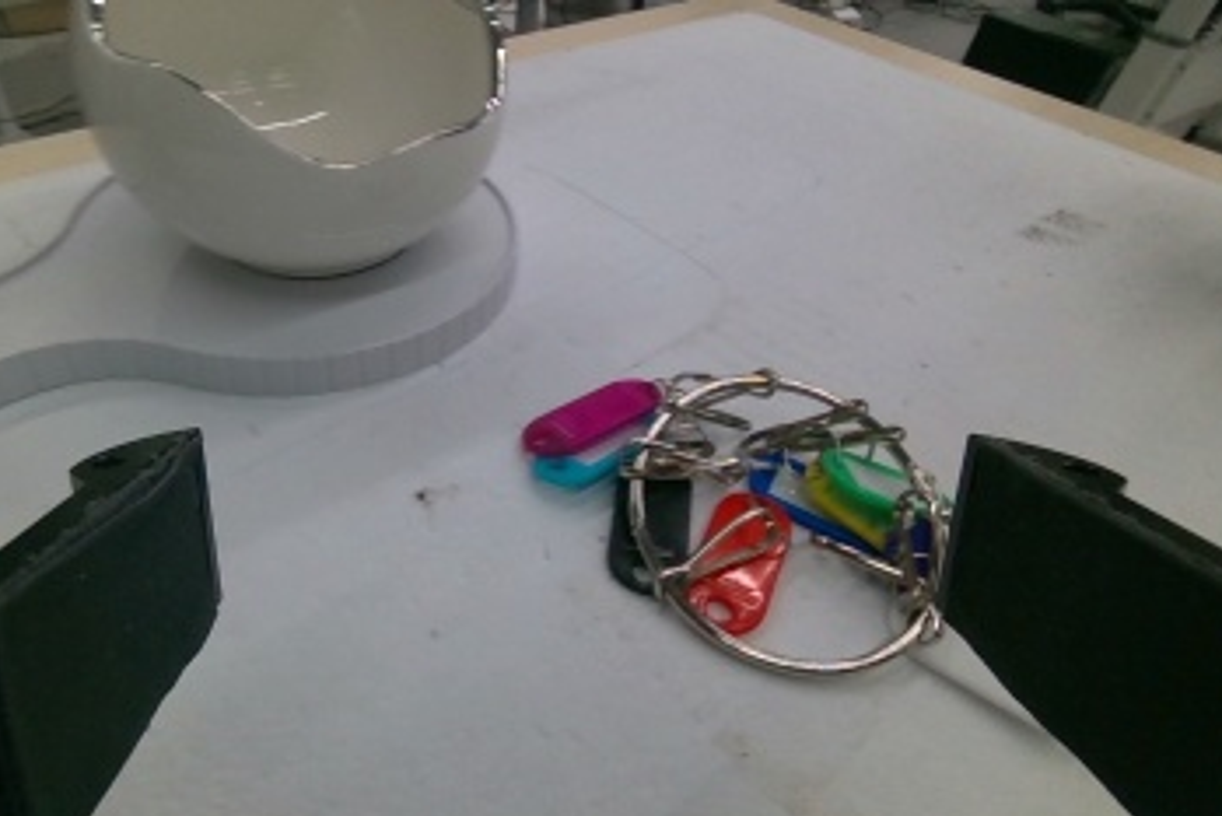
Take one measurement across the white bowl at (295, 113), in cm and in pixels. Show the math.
Real span: about 12.0 cm
Edges: (96, 138), (495, 138)
Apparent span = 495 - 96 = 399 px
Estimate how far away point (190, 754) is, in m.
0.165
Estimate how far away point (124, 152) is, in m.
0.222
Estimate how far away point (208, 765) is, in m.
0.163
